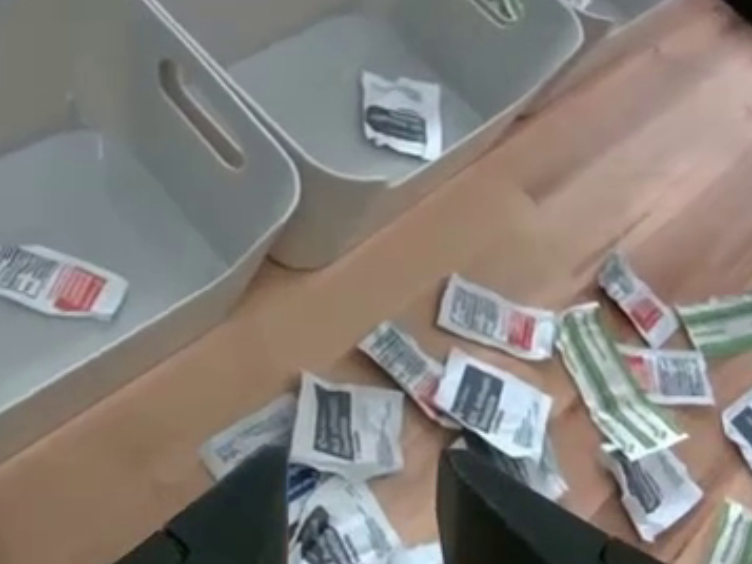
After swapping the positions of the white sachet at pixel (348, 421) and the packet at pixel (66, 289) in an editor, which side of the white sachet at pixel (348, 421) is the packet at pixel (66, 289) on, left or right?

right

Cropping in from just one edge, from which edge, top or bottom, would the white sachet at pixel (348, 421) survive longer than the packet at pixel (66, 289)?

top

If the packet at pixel (66, 289) is struck on the side facing away from the white sachet at pixel (348, 421), which way does it get knocked from the camera's view, left or right?

right

